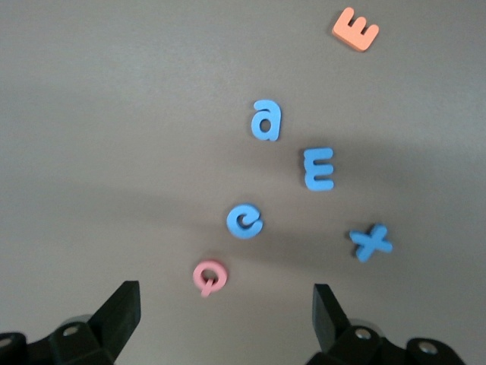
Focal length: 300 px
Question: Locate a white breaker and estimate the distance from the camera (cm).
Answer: White breaker not visible

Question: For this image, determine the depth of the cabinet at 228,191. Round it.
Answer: Not found

